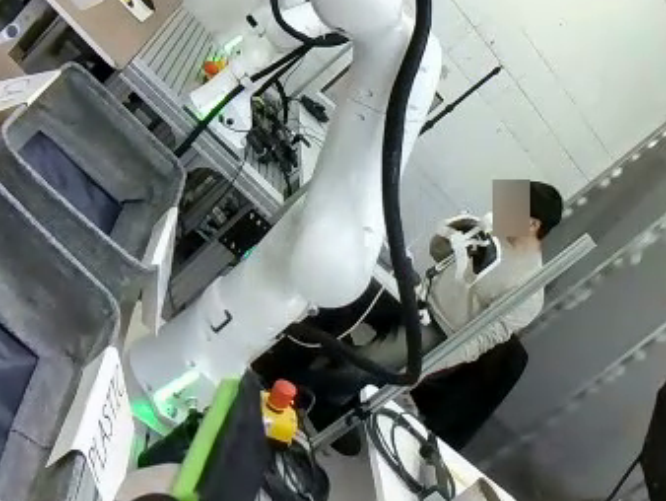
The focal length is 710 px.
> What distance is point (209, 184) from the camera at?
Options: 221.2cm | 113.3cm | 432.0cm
221.2cm
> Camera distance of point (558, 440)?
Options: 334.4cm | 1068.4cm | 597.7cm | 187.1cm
334.4cm
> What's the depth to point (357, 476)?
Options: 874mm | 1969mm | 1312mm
1312mm
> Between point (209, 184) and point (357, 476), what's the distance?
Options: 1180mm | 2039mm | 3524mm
1180mm
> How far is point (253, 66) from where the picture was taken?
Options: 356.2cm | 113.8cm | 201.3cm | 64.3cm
201.3cm
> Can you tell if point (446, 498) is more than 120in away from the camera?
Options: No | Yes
No
